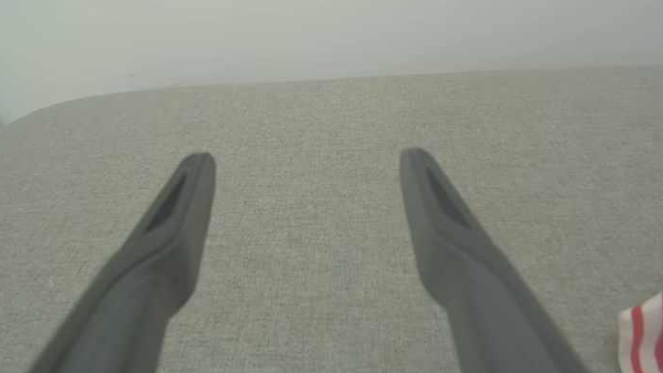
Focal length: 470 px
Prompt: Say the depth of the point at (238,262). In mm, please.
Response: Around 258 mm

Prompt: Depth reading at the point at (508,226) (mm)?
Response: Around 259 mm

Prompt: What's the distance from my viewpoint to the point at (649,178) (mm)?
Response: Around 278 mm

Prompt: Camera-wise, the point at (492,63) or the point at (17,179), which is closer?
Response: The point at (17,179)

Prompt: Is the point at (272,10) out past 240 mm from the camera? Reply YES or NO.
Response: YES

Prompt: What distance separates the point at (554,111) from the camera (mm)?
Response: Around 351 mm

